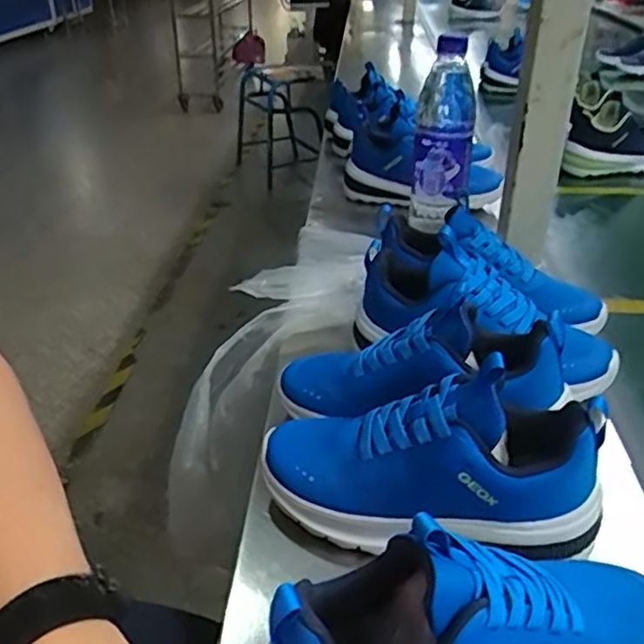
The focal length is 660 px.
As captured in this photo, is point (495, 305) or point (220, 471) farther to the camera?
point (220, 471)

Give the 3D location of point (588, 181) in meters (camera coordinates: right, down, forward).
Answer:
(0.429, -0.226, 1.058)

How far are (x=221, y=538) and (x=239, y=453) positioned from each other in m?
0.085

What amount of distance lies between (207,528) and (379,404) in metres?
0.289

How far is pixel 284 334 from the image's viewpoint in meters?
0.624

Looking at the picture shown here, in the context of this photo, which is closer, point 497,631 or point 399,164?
point 497,631

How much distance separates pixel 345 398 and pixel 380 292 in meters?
0.118

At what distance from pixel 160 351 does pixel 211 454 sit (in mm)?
1352

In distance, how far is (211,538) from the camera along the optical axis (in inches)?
25.22

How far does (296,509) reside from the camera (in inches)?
16.42

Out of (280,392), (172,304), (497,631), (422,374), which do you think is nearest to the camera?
(497,631)

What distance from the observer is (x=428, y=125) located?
2.311 feet

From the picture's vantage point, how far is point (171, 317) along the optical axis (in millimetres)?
2066

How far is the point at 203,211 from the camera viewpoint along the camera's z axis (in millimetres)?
2668

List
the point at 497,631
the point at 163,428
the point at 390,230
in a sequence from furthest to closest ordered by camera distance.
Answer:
the point at 163,428, the point at 390,230, the point at 497,631

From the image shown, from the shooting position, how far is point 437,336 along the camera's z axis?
17.25 inches

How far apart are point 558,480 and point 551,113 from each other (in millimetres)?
327

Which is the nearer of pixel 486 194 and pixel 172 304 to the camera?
pixel 486 194

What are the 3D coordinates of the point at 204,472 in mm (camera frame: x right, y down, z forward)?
(-112, 144, 627)

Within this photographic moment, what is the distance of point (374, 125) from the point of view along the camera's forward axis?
935 millimetres

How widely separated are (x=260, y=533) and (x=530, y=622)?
0.196 m

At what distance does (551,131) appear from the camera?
57.1cm

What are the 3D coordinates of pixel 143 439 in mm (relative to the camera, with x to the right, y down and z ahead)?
(-446, 292, 1638)
